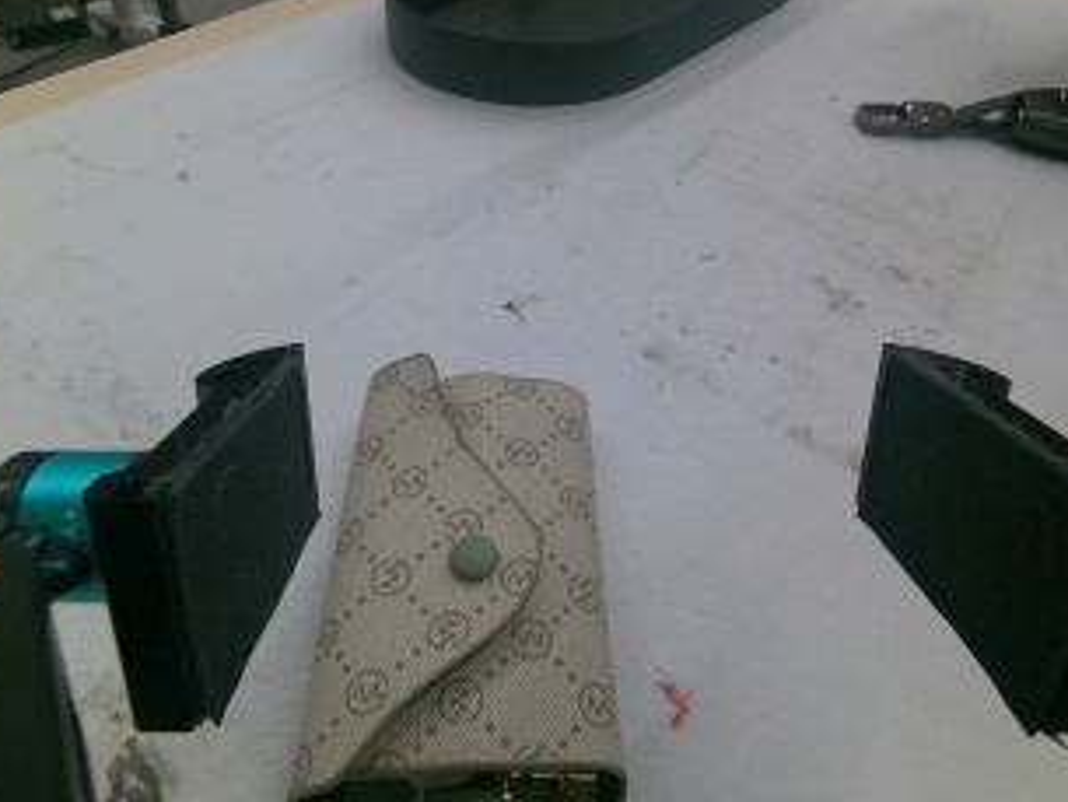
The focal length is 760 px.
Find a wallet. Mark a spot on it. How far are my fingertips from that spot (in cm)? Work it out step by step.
Where the fingertips would meet: at (586, 432), depth ≈ 11.4 cm
Wallet: at (463, 674), depth ≈ 14.6 cm
Forward = object depth - fingertip depth = 14.6 - 11.4 = 3.2 cm
Right of the fingertips ≈ -2.1 cm
Down from the fingertips ≈ 4.9 cm
Total distance = √(forward² + right² + down²) = √(3.2² + (-2.1)² + 4.9²) = 6.2 cm
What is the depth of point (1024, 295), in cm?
27.6
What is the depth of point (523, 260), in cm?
27.9
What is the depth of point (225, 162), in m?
0.318
